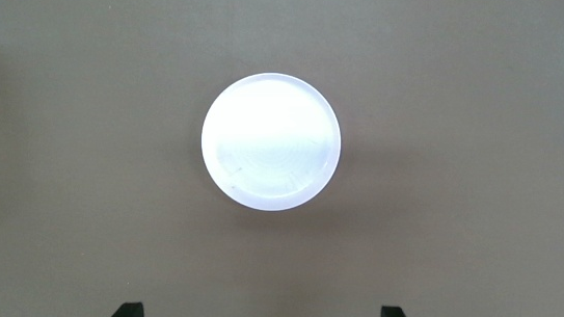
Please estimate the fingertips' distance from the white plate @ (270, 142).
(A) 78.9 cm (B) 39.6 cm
B
